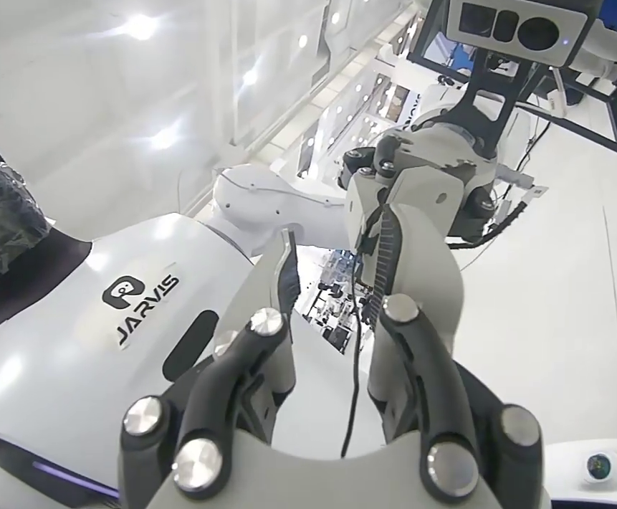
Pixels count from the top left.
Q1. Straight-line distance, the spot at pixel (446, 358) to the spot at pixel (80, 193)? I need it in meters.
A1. About 4.112 meters, straight-line.

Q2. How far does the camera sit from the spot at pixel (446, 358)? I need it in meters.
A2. Close to 0.076 meters.

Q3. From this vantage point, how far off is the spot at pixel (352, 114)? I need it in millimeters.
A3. 6447 millimeters or so.

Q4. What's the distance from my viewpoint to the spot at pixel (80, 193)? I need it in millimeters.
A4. I'd estimate 3408 millimeters.

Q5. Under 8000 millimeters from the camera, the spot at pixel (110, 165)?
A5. Yes

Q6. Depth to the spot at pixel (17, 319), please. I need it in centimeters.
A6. 33.6 centimeters from the camera.

